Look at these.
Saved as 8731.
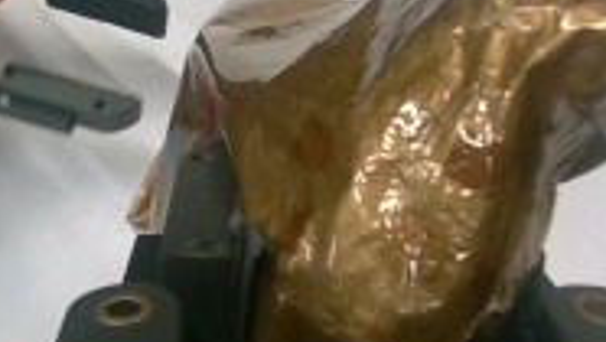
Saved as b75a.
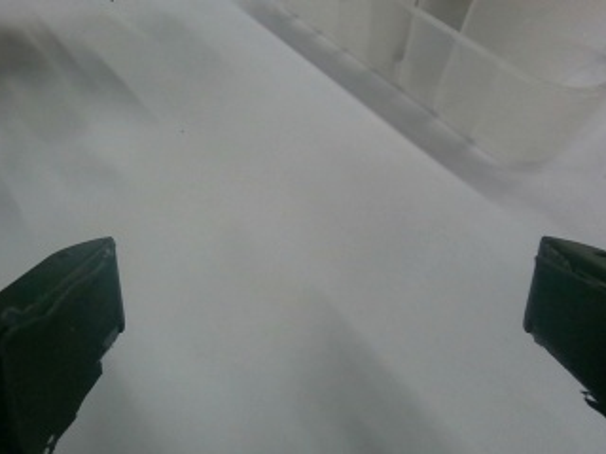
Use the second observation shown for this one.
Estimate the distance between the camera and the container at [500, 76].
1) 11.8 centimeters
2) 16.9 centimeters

2)

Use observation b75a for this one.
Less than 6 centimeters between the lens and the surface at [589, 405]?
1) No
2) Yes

1)

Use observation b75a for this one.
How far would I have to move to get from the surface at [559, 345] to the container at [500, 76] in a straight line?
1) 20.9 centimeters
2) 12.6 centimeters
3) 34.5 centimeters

2)

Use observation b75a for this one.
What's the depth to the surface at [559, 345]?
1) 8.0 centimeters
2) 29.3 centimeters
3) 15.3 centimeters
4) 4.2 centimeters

1)

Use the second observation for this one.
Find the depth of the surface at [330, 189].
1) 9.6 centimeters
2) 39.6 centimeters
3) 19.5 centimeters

3)

